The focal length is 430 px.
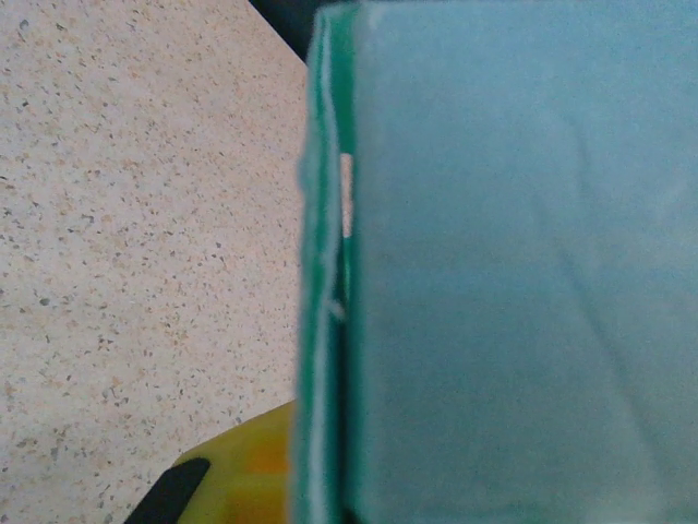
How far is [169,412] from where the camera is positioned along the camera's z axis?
20.5 cm

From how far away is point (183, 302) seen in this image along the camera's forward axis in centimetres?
23.0

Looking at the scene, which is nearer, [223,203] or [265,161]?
[223,203]

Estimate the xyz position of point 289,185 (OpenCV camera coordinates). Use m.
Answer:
(-0.051, -0.066, 0.368)

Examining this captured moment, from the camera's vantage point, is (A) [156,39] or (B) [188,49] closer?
(A) [156,39]

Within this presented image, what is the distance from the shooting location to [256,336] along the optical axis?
0.28 metres

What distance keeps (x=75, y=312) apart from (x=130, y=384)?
1.57 inches

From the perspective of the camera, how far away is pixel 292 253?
345mm

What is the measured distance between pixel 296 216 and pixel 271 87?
123mm

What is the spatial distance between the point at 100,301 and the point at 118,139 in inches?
3.45

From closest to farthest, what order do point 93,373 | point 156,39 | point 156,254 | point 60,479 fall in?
point 60,479 < point 93,373 < point 156,254 < point 156,39

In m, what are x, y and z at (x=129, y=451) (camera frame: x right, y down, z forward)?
(-0.095, 0.082, 0.182)

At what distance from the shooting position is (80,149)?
0.649ft

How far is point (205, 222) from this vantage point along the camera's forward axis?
10.29 inches

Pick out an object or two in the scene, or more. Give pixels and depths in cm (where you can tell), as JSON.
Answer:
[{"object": "paper box", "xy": [524, 273]}, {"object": "table", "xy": [131, 218], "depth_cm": 21.4}]

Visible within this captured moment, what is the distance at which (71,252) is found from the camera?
0.18m

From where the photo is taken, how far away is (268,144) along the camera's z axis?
0.35m

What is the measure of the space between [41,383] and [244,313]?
0.410 feet
